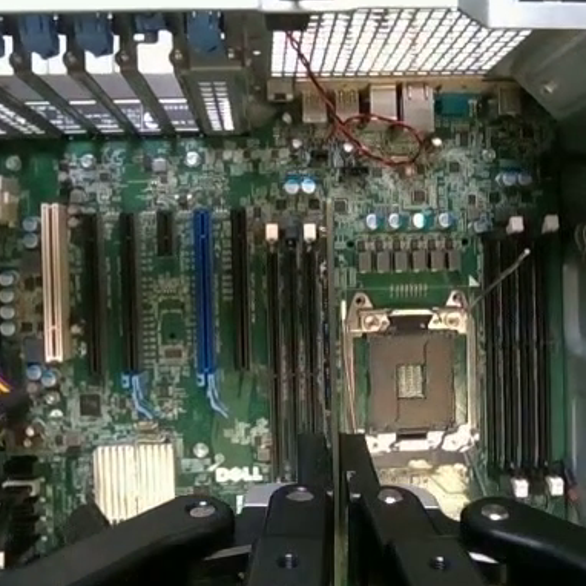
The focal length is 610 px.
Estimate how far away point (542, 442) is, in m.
0.349
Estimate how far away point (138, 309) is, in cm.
33.9
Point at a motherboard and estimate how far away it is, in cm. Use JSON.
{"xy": [215, 298], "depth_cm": 34.3}
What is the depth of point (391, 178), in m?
0.348
